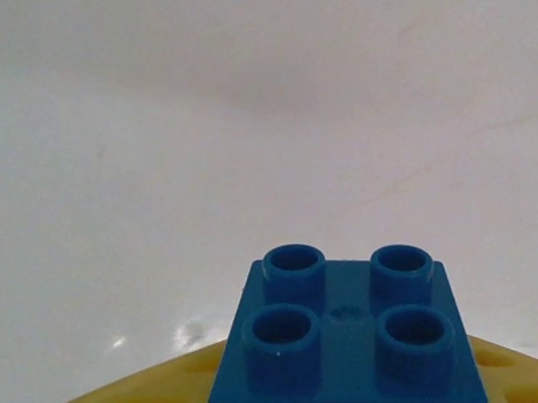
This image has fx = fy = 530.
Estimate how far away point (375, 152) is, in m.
0.19
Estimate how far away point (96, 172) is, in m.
0.17
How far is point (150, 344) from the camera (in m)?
0.19
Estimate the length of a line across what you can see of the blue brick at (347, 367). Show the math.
Real span ≈ 3.1 cm
Edges: (219, 367), (475, 367)
Span in the image = 475 - 219 = 256 px
